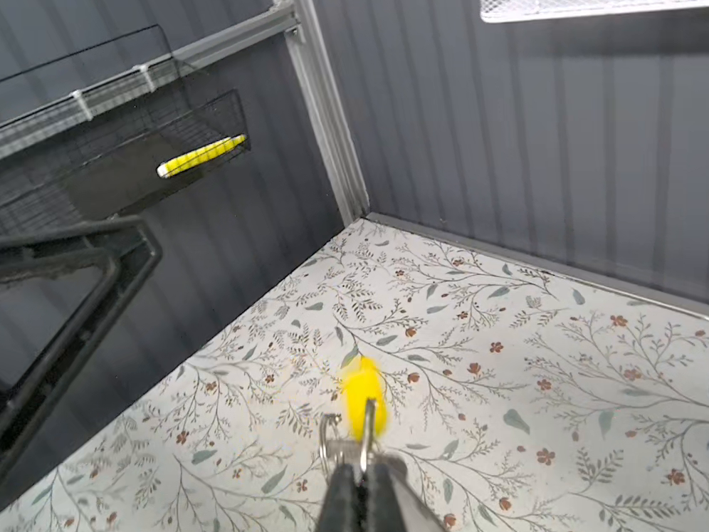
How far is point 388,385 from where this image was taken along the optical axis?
60.6 cm

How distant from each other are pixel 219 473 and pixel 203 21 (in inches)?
22.89

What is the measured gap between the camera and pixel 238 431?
622 millimetres

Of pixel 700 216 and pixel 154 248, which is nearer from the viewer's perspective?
pixel 154 248

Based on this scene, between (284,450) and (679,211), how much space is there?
20.63 inches

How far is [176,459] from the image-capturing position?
2.022 feet

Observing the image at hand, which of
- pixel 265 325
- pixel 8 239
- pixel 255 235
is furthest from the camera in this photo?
pixel 255 235

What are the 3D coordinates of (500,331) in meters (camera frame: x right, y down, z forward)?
(0.186, 0.075, 0.614)

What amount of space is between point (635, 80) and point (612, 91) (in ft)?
0.088

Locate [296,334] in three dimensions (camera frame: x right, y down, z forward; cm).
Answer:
(-8.7, 9.2, 72.9)

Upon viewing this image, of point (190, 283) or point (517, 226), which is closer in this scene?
point (517, 226)

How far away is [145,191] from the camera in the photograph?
0.556 m

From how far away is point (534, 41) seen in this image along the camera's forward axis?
54.5 cm

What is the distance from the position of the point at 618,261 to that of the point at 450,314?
0.764 feet

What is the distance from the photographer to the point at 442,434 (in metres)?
0.534

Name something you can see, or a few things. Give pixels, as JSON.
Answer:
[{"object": "yellow key", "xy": [361, 394]}, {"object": "key ring", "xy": [332, 458]}]

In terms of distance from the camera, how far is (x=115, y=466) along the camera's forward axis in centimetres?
63.8

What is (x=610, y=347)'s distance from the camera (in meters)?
0.549
